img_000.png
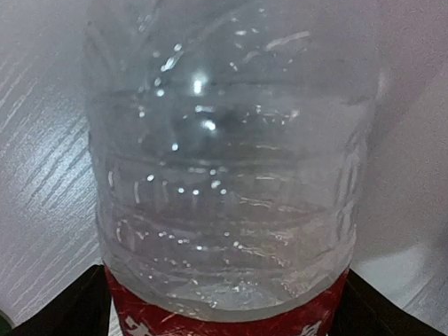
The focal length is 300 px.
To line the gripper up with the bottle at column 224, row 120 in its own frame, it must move 0.049 metres up.
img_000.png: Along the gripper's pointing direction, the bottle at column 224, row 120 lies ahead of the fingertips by 0.025 metres.
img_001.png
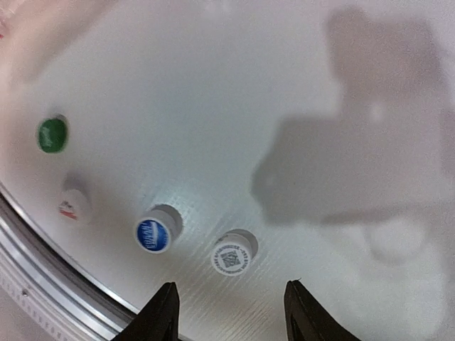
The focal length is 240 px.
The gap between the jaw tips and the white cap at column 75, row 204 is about 0.150 metres.
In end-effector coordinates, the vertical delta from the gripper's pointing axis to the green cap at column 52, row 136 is 0.043 metres up.
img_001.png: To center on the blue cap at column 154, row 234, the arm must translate left.
